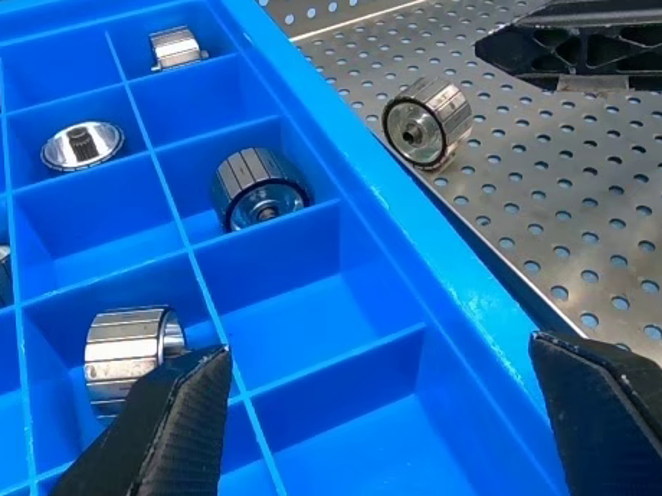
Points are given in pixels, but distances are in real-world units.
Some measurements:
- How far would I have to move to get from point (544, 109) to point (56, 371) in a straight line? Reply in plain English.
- Around 26.2 centimeters, point to point.
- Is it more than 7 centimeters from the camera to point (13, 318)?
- yes
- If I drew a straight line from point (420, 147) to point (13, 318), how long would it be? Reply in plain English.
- They're about 18.9 centimeters apart.
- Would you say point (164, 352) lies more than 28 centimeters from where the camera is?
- no
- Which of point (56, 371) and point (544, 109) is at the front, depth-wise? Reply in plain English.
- Should be point (56, 371).
